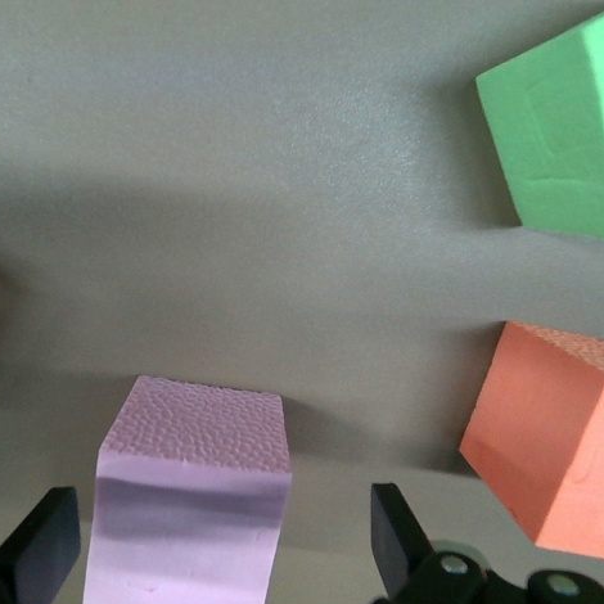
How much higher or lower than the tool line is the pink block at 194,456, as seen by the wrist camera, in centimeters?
Up: 1.5 centimeters
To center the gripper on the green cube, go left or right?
Right
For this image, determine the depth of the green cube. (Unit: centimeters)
13.5 centimeters
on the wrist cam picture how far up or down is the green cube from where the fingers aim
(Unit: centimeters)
Up: 11.8 centimeters
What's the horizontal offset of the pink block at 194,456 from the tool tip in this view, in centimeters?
Left: 0.9 centimeters
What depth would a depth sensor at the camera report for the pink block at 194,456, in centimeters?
15.5 centimeters
